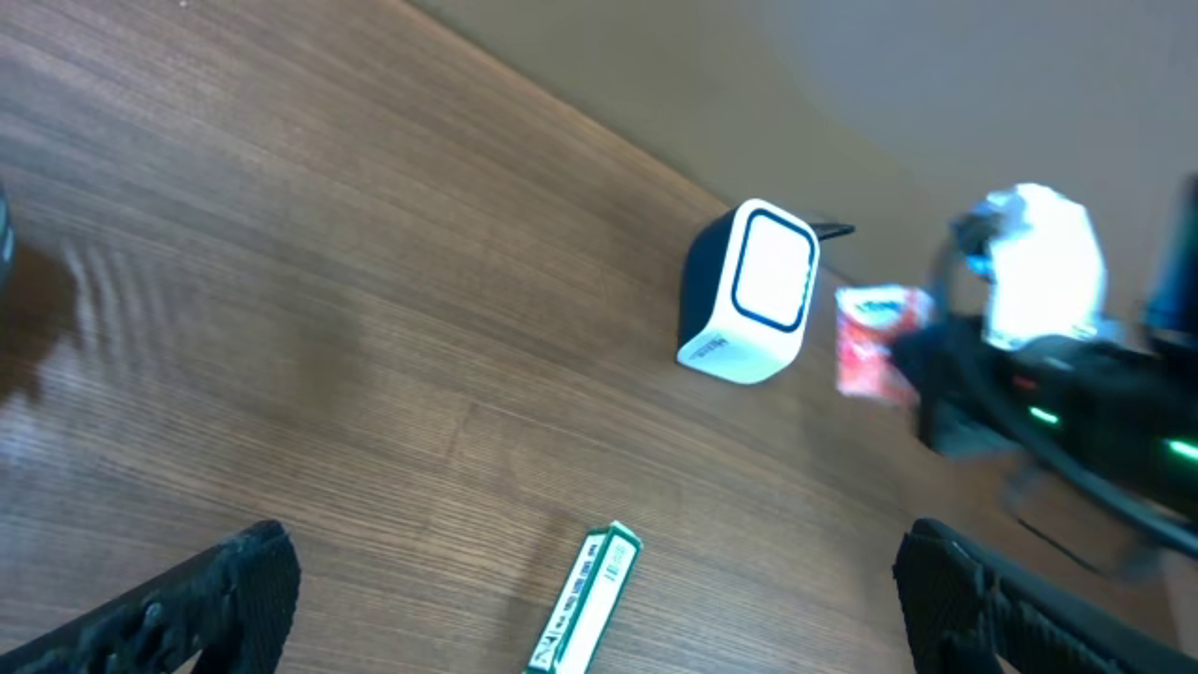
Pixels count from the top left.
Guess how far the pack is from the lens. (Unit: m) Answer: Approx. 0.399 m
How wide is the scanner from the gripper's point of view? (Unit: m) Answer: Approx. 0.106 m
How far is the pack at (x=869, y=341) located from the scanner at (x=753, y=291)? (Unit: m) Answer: Approx. 0.090 m
